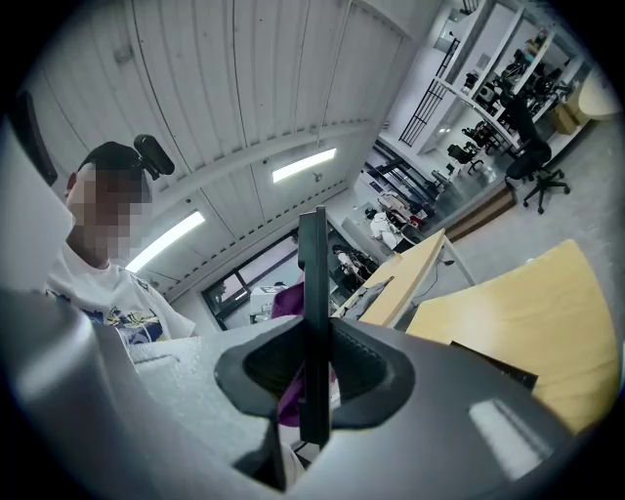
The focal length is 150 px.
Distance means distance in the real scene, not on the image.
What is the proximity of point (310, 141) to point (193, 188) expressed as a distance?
135.7 centimetres

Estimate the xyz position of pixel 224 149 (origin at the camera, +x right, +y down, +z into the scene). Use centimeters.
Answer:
(-84.9, -88.7, 109.8)

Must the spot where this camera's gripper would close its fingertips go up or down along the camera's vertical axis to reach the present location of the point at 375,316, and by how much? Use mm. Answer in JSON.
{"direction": "down", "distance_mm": 292}

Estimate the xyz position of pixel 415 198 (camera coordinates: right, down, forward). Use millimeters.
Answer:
(2941, -1380, 3766)

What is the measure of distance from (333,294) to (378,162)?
431.7 cm

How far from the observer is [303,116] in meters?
1.33

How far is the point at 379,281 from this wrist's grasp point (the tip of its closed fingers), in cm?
113.1

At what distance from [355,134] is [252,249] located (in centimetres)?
270.4

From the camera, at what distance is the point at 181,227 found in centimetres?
106.5

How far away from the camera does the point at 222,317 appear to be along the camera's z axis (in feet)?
7.18

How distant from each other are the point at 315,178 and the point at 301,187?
0.48 m

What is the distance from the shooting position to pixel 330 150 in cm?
171.1

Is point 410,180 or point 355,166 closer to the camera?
point 355,166

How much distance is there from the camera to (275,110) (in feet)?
3.59

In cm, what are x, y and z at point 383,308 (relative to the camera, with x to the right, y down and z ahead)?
(33.7, 31.3, 66.6)

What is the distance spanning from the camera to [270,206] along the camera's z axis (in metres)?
2.31

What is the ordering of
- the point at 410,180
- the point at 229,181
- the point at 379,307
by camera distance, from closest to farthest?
the point at 379,307 < the point at 229,181 < the point at 410,180

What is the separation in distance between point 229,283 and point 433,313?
2.90 m

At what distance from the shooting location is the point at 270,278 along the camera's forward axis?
2.62m

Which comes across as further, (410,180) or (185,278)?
(410,180)

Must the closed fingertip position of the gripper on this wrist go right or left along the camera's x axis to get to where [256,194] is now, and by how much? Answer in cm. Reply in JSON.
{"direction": "left", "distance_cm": 80.6}

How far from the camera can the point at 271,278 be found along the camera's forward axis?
103.28 inches

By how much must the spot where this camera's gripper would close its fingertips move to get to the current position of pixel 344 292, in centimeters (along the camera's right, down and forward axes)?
(54.5, 83.5, 257.9)

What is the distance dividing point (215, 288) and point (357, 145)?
3.78 m

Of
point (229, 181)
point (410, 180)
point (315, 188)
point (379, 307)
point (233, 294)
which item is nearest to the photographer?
point (379, 307)

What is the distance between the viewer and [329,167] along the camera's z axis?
98.22 inches

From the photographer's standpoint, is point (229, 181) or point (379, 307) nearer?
point (379, 307)
